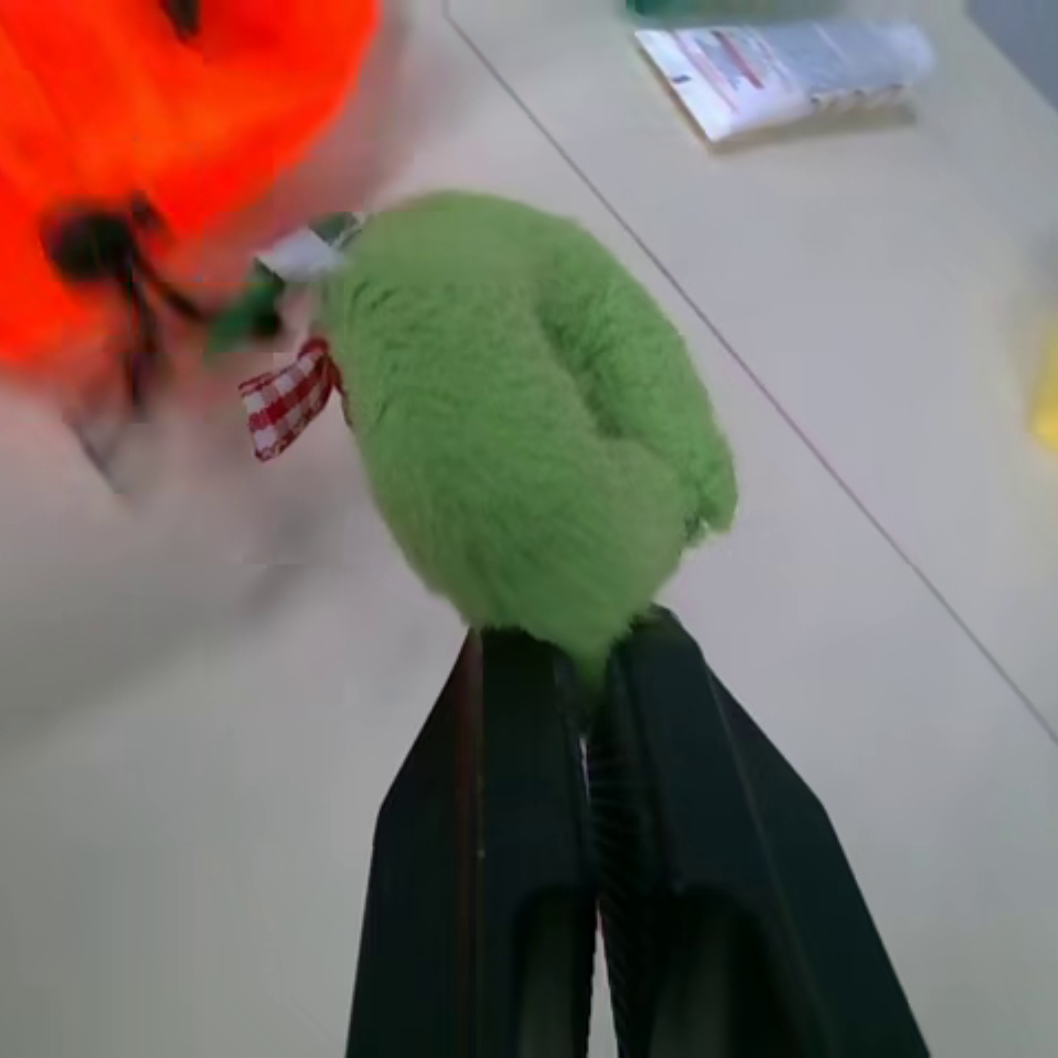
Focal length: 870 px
Someone wants to drag the white tube to the fluffy green charm. Do they drag it right or left in the picture? Return JSON. Answer: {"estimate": "left"}
In this wrist-camera image, is the fluffy green charm closer to the camera than the white tube or farther from it? Return JSON. Answer: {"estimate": "closer"}
Considering the gripper fingers open to 4 inches, is the fluffy green charm too wide to fit between them? Return JSON. Answer: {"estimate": false}
Up or down in the image: which way must the white tube move to reach the fluffy green charm? Return JSON. Answer: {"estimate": "down"}
